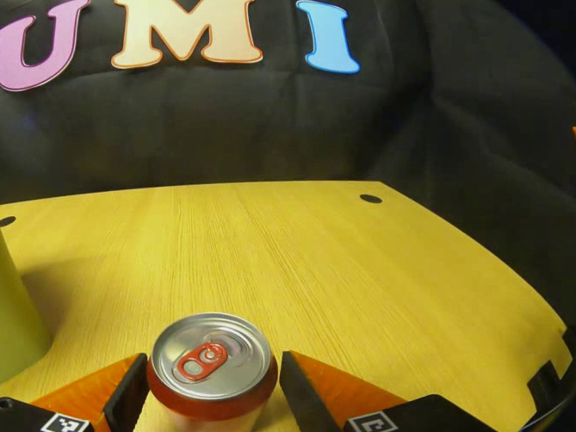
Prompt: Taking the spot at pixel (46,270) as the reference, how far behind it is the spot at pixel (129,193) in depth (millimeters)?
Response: approx. 281 millimeters

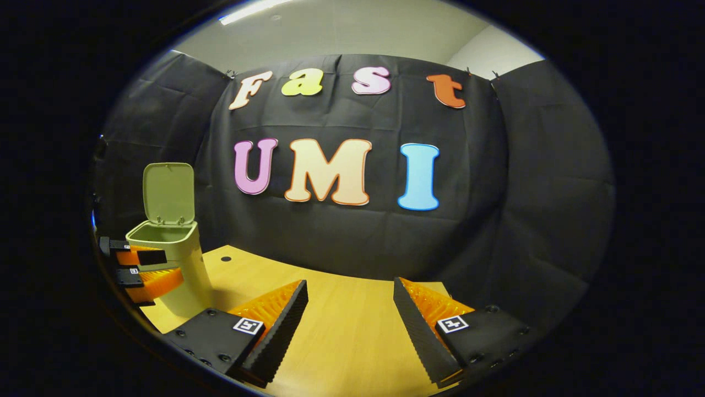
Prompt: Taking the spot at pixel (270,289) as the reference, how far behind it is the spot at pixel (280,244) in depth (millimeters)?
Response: approx. 210 millimeters

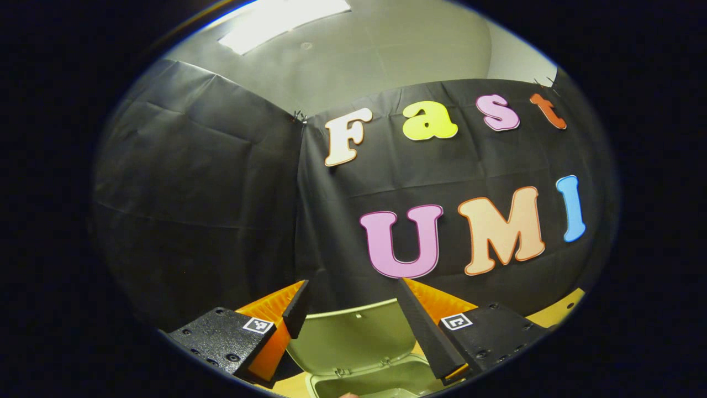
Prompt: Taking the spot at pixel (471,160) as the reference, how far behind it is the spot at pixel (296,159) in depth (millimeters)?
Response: approx. 323 millimeters

